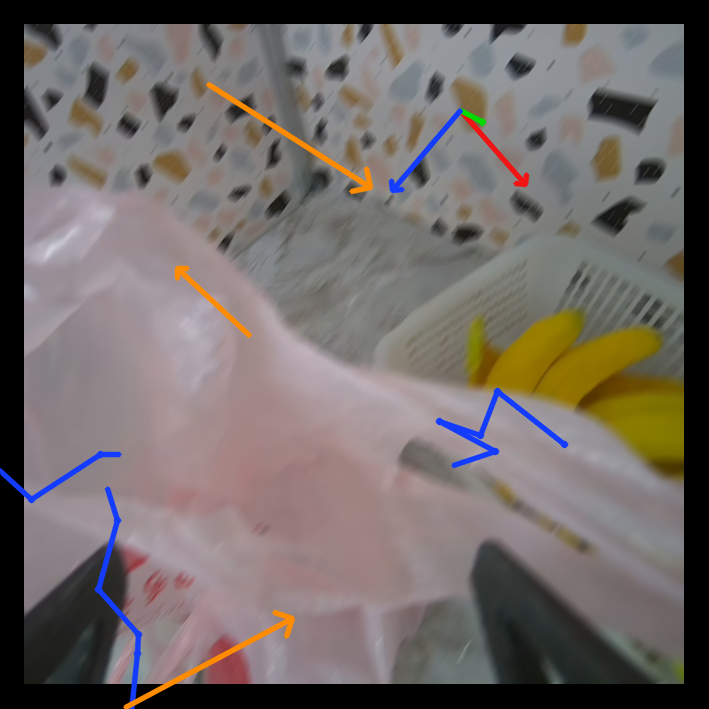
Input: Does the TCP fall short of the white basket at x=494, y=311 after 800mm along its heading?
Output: no
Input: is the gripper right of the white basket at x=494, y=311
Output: no
